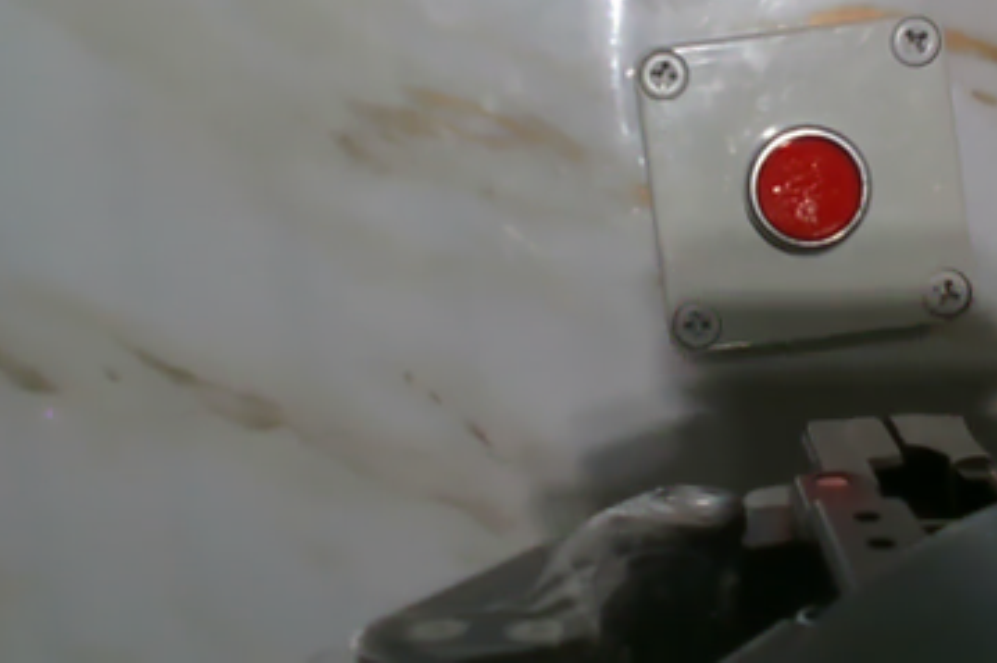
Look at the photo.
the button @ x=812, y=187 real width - 26 mm.
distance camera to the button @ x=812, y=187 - 289 mm.
